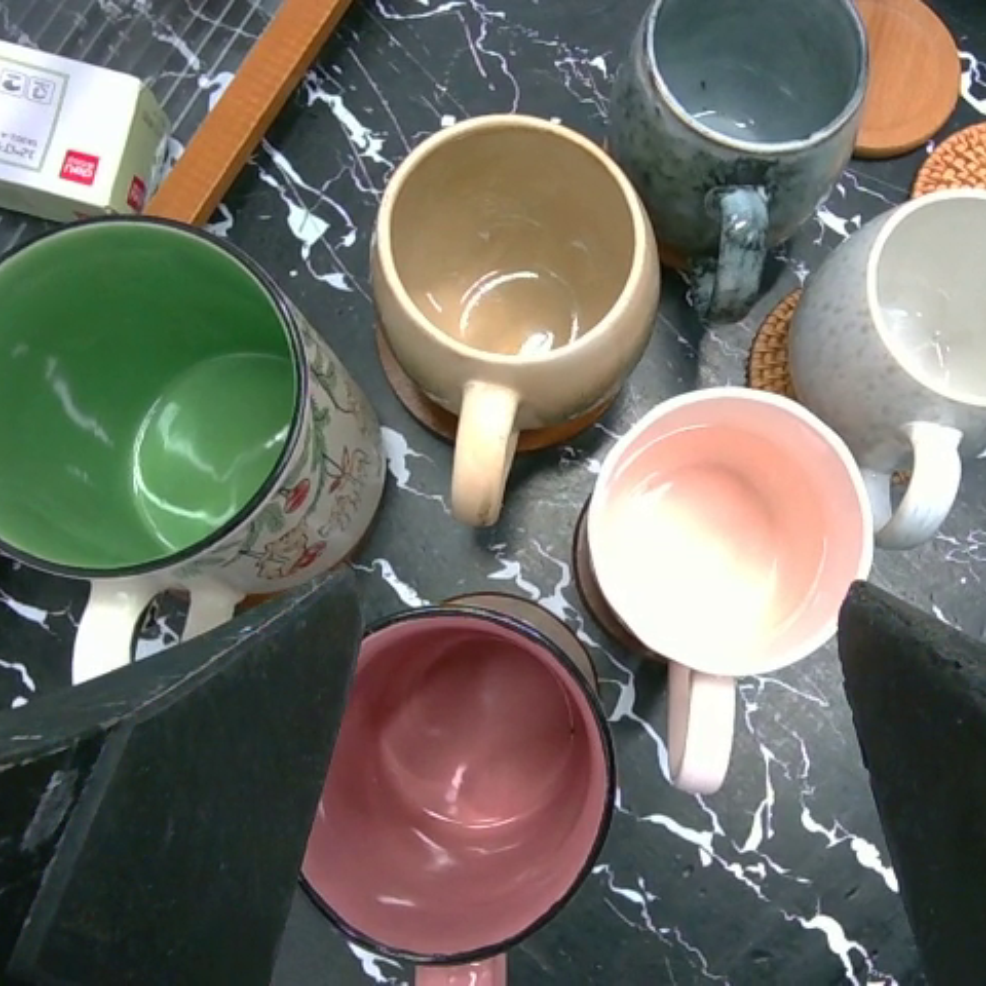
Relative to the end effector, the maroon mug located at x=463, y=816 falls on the left.
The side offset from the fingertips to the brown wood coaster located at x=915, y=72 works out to fifteen centimetres to the right.
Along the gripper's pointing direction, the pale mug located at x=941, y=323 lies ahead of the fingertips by eighteen centimetres.
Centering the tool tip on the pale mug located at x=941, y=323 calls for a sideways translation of fourteen centimetres to the right.
